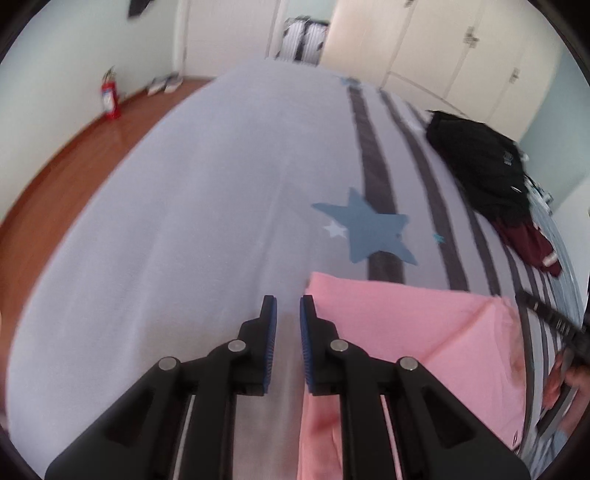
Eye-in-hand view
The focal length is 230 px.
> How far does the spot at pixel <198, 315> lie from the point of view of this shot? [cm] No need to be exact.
12
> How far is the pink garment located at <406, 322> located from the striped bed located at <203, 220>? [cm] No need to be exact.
17
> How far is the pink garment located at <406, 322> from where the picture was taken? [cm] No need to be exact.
15
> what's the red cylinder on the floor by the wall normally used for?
it looks like a fire extinguisher, which is used for putting out small fires.
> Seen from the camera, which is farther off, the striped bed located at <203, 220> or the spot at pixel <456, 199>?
spot at pixel <456, 199>
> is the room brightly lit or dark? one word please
bright
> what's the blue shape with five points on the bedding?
it's a star printed on the bedding.
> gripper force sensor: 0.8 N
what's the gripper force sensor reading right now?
the gripper force sensor reads 0.8 N.
